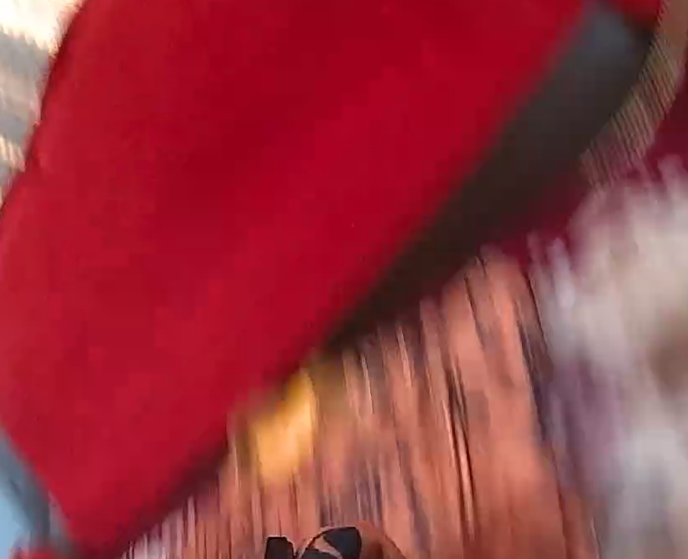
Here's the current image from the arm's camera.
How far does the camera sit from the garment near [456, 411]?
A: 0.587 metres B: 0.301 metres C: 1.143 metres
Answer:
B: 0.301 metres
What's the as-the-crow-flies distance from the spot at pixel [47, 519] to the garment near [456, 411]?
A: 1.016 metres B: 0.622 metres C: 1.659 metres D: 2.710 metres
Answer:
A: 1.016 metres
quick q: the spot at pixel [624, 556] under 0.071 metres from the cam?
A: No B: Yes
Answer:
A: No
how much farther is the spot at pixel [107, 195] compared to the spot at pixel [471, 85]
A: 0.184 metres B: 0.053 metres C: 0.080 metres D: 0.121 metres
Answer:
A: 0.184 metres
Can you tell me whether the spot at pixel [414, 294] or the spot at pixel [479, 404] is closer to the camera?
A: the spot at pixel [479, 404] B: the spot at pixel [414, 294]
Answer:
A: the spot at pixel [479, 404]
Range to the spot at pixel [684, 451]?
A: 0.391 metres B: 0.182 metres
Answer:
B: 0.182 metres
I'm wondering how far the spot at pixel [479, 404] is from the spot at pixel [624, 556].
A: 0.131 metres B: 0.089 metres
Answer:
A: 0.131 metres
